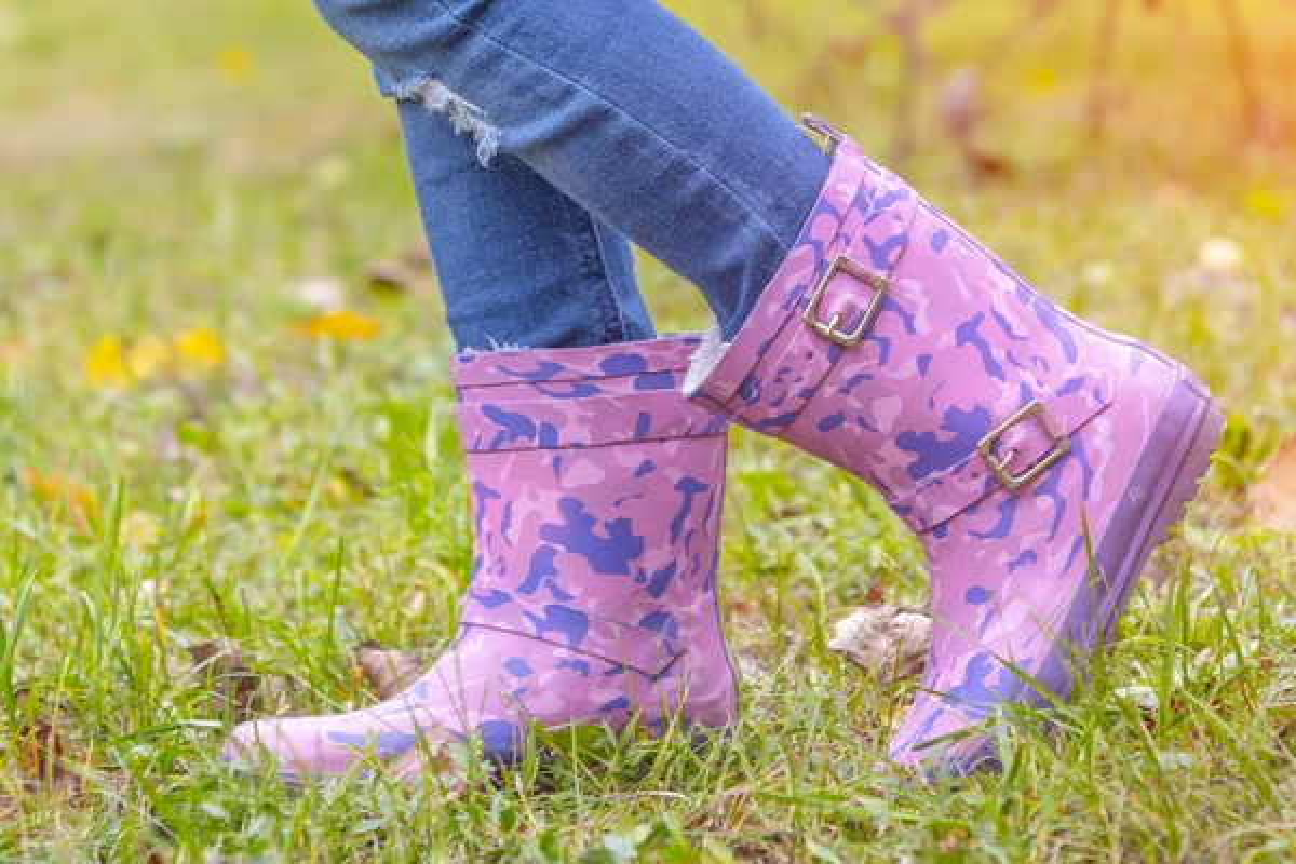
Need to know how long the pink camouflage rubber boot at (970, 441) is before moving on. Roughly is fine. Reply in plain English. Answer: 283mm or so.
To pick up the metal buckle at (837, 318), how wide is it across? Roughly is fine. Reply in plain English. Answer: 30mm or so.
